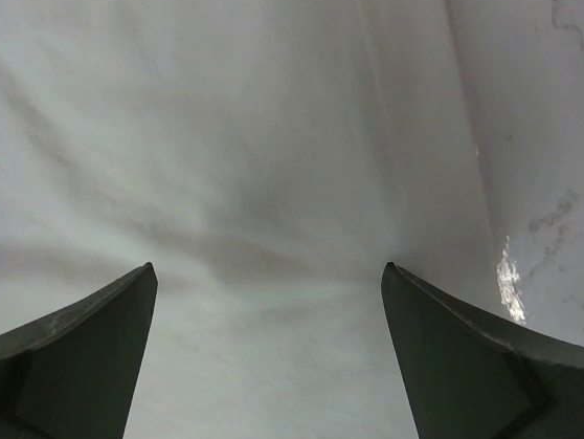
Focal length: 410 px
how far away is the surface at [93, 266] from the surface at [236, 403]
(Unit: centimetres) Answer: around 9.6 centimetres
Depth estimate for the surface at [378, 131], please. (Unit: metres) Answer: around 0.142 metres
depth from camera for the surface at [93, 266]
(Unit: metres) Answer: around 0.198 metres
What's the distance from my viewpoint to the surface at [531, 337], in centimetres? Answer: around 8.5 centimetres
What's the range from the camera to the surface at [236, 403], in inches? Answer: around 7.6 inches
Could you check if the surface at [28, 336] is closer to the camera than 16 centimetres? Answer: yes
